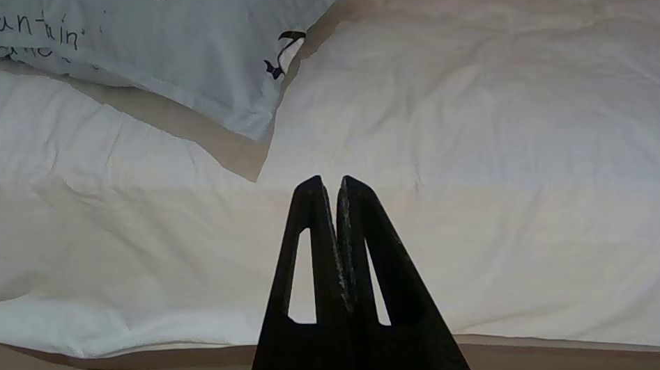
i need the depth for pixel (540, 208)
Roughly 16.2 in.
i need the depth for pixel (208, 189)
Roughly 16.0 in.
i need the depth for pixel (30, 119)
Roughly 17.0 in.
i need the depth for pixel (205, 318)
Roughly 20.0 in.
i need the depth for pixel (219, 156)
Roughly 16.2 in.
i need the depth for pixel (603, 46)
Roughly 21.5 in.
